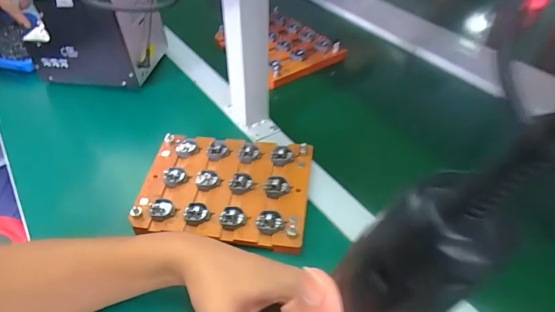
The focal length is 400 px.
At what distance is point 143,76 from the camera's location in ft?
2.031

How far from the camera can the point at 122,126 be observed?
0.607m

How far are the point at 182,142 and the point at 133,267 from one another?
0.709 feet

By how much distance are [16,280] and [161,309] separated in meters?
0.136

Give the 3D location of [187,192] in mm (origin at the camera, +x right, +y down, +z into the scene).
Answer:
(-106, 42, 449)

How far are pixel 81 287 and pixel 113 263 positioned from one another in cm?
3.7

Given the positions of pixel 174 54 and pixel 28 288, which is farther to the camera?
pixel 174 54

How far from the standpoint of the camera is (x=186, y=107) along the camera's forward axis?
602 mm

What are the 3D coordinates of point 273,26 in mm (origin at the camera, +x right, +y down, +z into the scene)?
(-12, -236, 757)

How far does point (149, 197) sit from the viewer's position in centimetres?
43.7

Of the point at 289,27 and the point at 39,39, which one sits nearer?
the point at 39,39

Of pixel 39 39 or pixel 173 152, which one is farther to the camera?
pixel 39 39

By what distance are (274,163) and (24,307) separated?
295 millimetres

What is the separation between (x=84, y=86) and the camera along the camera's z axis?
2.067 feet

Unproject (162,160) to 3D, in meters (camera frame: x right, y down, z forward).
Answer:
(-0.145, 0.005, 0.484)

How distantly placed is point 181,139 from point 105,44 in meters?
0.195

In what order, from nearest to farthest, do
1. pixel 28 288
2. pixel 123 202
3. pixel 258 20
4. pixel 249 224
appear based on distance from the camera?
pixel 28 288, pixel 249 224, pixel 123 202, pixel 258 20

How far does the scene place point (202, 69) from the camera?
671mm

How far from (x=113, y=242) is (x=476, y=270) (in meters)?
0.290

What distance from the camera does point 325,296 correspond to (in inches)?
6.31

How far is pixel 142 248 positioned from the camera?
31.2 cm

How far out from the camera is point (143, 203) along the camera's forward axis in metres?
0.430

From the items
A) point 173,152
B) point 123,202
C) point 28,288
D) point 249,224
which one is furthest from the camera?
point 123,202
